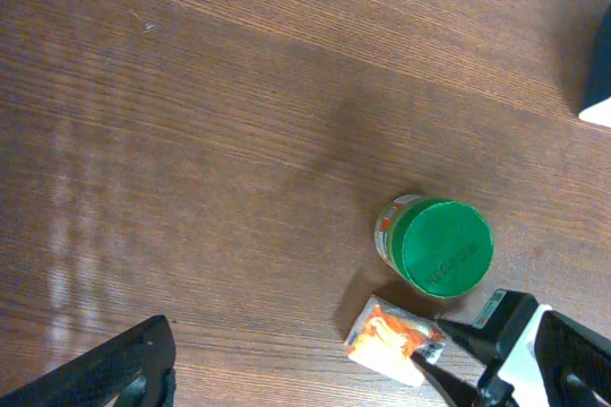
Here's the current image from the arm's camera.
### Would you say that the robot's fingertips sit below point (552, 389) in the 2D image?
no

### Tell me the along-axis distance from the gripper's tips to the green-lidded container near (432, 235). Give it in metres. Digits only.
0.137

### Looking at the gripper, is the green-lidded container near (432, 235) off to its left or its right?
right

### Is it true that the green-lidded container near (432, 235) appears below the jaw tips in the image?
no

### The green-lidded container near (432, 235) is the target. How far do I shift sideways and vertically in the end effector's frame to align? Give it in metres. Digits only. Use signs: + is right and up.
(0.050, -0.053)

